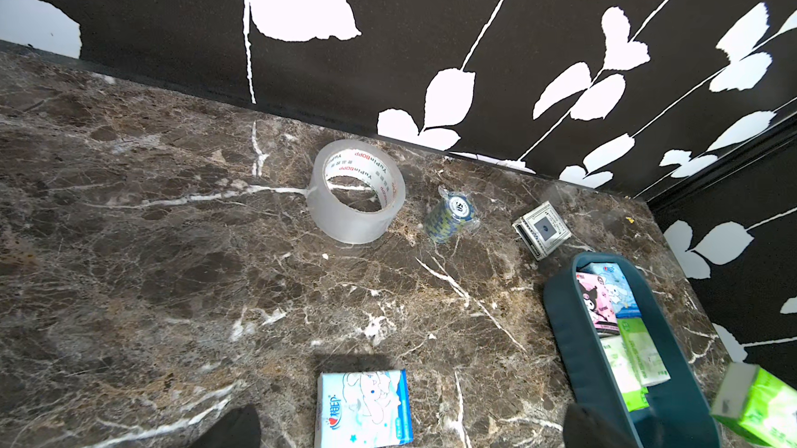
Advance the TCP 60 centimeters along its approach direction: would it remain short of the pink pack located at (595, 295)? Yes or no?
no

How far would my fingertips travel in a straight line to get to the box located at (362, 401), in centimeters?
The gap is 16.3 centimeters.

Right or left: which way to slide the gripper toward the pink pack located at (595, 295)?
I'd say right.

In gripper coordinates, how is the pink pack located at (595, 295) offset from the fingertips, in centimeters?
It's 22.2 centimeters right, 13.2 centimeters down and 25.2 centimeters forward in the gripper's frame.

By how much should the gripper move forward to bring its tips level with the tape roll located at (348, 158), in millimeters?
The tape roll located at (348, 158): 284 millimeters.

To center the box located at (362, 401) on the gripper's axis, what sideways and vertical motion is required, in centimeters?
The alignment correction needed for the box located at (362, 401) in the tool frame is 4.3 centimeters left and 12.1 centimeters down.

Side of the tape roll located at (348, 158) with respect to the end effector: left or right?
For the tape roll located at (348, 158), it's left.

